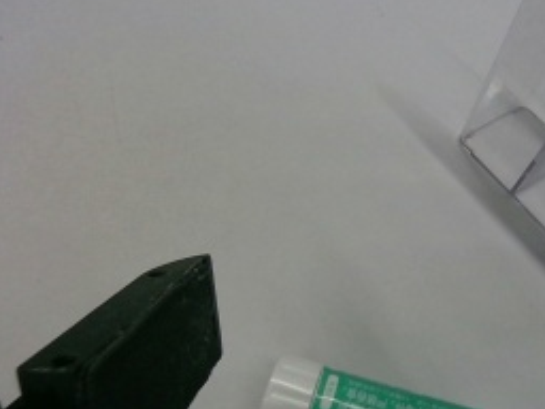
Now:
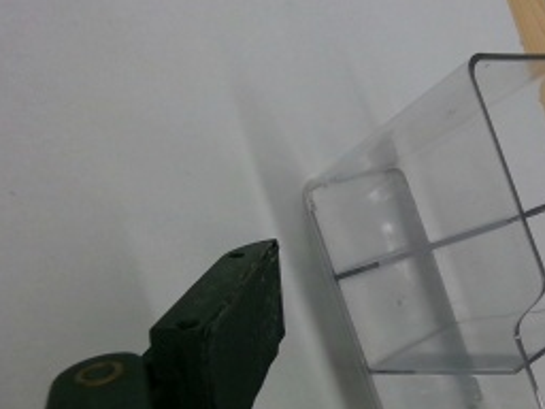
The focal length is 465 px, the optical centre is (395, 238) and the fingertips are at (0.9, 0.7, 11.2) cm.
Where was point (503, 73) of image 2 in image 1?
out of view
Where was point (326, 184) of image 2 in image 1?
[473, 133]
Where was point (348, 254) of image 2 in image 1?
[510, 174]
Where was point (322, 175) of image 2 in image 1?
[466, 128]
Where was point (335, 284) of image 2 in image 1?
[512, 201]
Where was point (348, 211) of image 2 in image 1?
[498, 146]
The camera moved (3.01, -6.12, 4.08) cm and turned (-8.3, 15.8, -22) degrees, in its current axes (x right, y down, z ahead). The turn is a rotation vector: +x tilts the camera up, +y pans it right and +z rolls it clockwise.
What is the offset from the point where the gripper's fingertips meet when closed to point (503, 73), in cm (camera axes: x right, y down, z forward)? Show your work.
In image 1: out of view, so can't triangulate
Depth ≈ 14.4 cm
Right of the camera = (x - centre x) × depth / focal length = (503 - 395) × 14.4 / 465 = 3.3 cm
Down from the camera = (y - centre y) × depth / focal length = (73 - 238) × 14.4 / 465 = -5.1 cm
From the fingertips = (right, down, depth) - fingertips = (3.3, -5.1, 14.4) - (0.9, 0.7, 11.2) = (2.4, -5.8, 3.2) cm
Would closing now pinch that exact spot? no
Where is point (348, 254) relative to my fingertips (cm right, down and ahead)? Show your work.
In image 1: (510, 174)
Lens distortion: small
Without the rotation = (510, 174) rotated by (8.3, -15.8, 22) degrees = (412, 132)
Disparity in y = 132 - 254 = -122 px
Pixels from centre = 132 - 238 = -106 px
Depth = (focal length × move down - pixels from centre × move ahead) / disparity = (465 × (-6.12) - (-106) × 4.08) / (-122) = (-2845.8 - (-432.48)) / (-122) = -2413.32 / (-122) = 19.8 cm
Right of the camera = (x - centre x) × depth / focal length = (348 - 395) × 19.8 / 465 = -2.0 cm
Down from the camera = (y - centre y) × depth / focal length = (254 - 238) × 19.8 / 465 = 0.7 cm
From the fingertips = (right, down, depth) - fingertips = (-2.0, 0.7, 19.8) - (0.9, 0.7, 11.2) = (-2.9, 0.0, 8.6) cm
Would closing now pinch that exact spot? no
